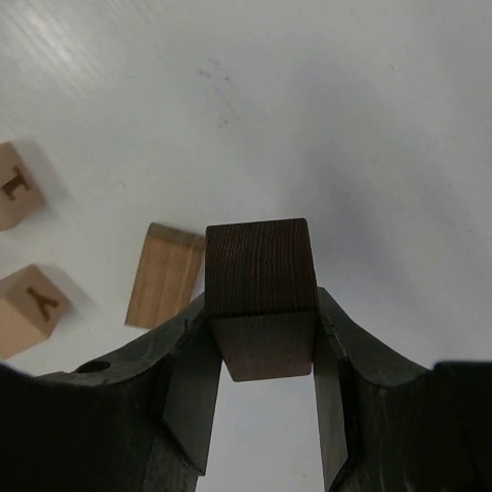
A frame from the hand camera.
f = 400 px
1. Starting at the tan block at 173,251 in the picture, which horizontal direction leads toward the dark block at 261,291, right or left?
Right.
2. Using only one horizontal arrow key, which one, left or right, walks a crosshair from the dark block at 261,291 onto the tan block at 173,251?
Left.
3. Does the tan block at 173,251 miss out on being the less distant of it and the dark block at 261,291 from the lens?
Yes.
